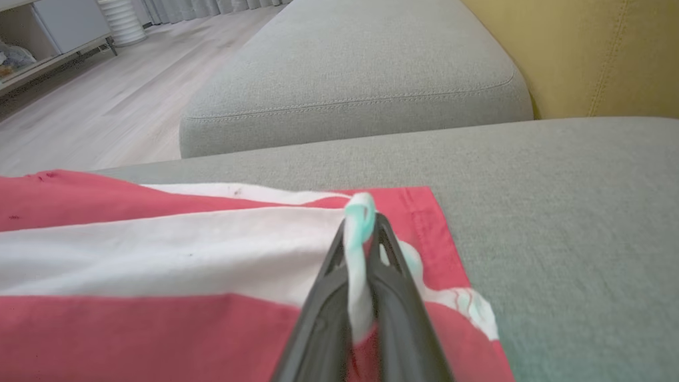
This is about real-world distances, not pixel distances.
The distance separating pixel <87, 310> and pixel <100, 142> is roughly 153.7 cm.
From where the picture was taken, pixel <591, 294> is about 14.5 cm away.
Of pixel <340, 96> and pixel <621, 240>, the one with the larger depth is pixel <340, 96>.
